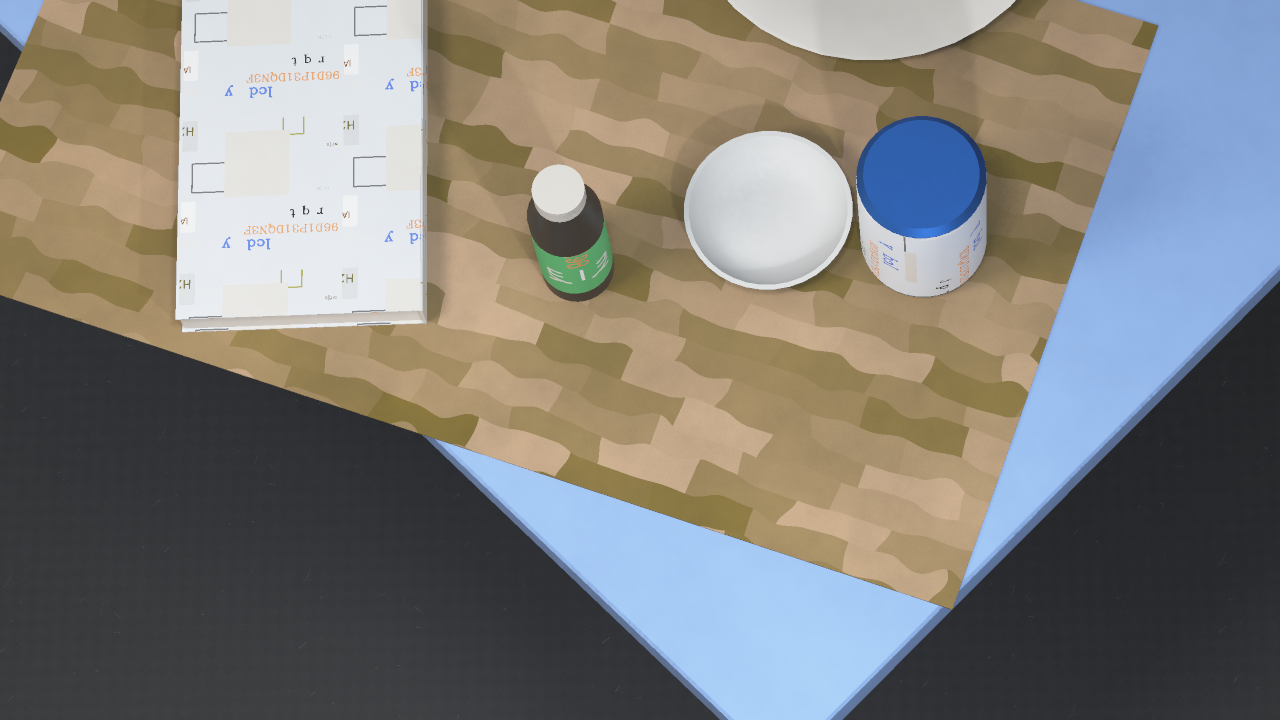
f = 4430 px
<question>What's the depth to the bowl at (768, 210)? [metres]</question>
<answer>About 2.62 m.</answer>
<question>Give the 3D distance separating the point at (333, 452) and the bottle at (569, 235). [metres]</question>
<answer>0.81 m or so.</answer>
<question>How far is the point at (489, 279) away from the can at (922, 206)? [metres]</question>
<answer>About 0.28 m apart.</answer>
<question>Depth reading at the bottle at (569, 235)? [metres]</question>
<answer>2.52 m from the camera.</answer>
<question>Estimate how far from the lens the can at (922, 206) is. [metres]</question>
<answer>The depth is 2.50 m.</answer>
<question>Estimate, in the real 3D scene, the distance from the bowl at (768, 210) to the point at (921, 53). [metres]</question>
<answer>Around 0.13 m, point to point.</answer>
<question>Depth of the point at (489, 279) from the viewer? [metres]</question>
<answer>Around 2.63 m.</answer>
